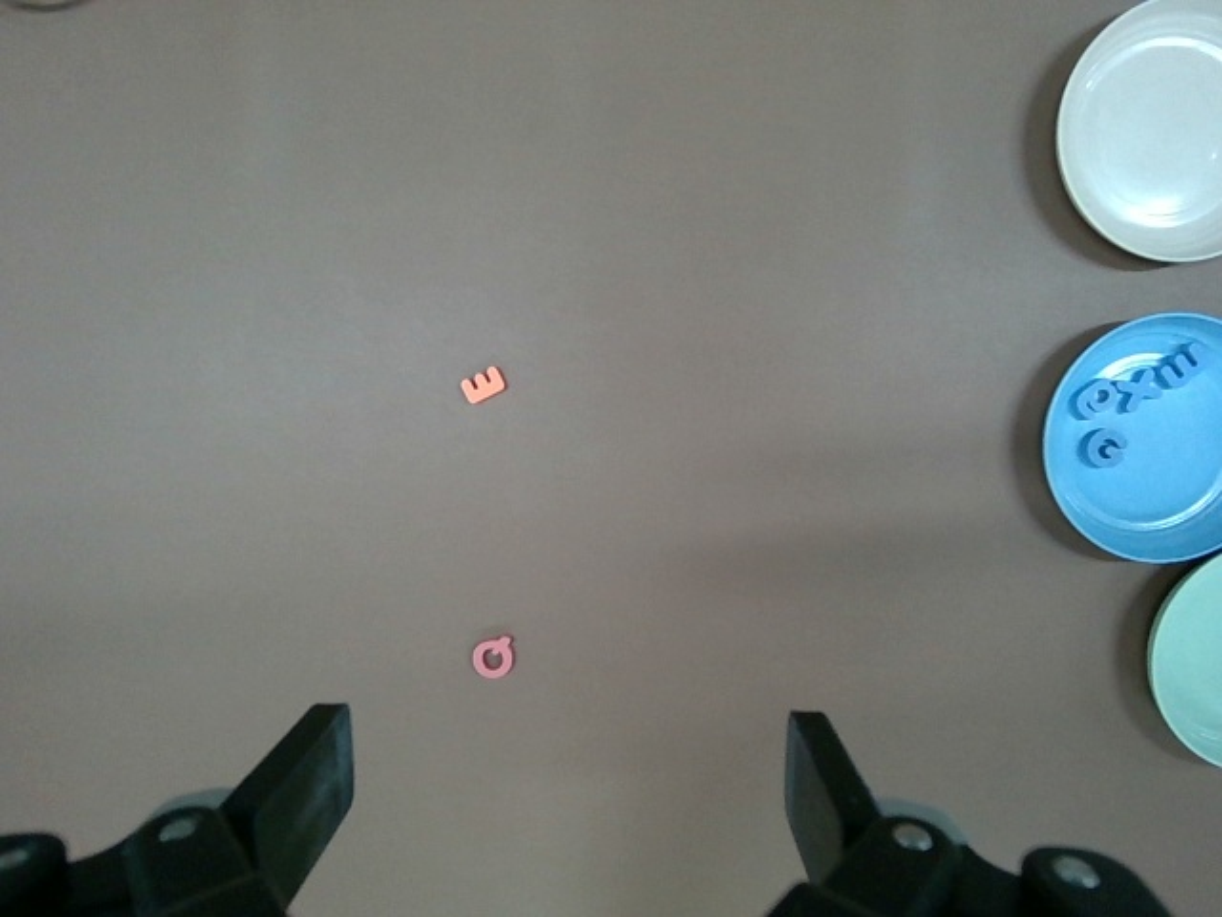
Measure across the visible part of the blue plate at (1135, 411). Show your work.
Physical size ≈ 18.9 cm
Edges: (1133, 321), (1133, 558)
Size in pixels = 558 - 321 = 237 px
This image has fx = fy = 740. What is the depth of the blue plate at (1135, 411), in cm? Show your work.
Distance from the camera = focal length × physical size / size in pixels = 740 × 18.9 / 237 = 59.0 cm
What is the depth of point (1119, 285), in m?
0.594
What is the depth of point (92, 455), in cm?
60.3
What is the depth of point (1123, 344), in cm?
58.5
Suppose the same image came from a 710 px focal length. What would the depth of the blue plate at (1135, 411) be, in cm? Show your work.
Distance from the camera = focal length × physical size / size in pixels = 710 × 18.9 / 237 = 56.6 cm
